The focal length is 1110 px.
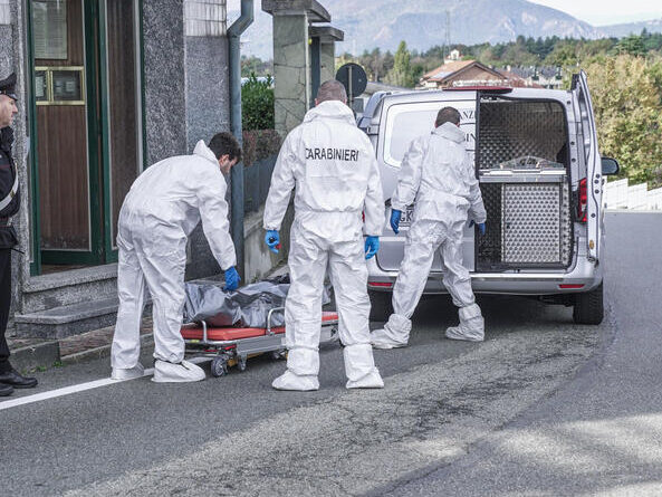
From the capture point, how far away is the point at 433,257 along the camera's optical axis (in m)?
9.30

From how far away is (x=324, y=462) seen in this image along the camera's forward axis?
17.1 ft

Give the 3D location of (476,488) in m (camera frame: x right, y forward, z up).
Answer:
(0.63, 4.83, -1.04)

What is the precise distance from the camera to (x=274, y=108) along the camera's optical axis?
18380mm

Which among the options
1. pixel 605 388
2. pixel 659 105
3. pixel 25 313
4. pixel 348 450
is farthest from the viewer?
pixel 659 105

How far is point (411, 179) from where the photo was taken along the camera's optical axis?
8903 millimetres

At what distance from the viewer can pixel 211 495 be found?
4.71 m

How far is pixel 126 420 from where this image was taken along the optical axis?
615 cm

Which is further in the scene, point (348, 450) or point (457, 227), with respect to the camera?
point (457, 227)

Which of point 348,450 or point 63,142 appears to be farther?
point 63,142

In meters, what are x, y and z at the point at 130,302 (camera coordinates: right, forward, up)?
(-1.33, 7.37, -0.35)

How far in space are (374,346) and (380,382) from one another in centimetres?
169

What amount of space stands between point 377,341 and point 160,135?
3495mm

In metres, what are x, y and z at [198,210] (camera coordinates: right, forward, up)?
(-0.88, 7.42, 0.25)

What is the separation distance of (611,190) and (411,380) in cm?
5186

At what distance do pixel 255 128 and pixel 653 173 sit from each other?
6407cm

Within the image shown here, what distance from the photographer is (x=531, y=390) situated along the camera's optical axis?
6.97 metres

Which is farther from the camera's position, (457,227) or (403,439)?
(457,227)

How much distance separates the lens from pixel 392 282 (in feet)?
31.6

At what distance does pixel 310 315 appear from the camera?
7.04 m

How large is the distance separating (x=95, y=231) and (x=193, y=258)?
1.03 metres

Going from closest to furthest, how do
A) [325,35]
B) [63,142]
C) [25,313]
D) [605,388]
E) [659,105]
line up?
[605,388] → [25,313] → [63,142] → [325,35] → [659,105]
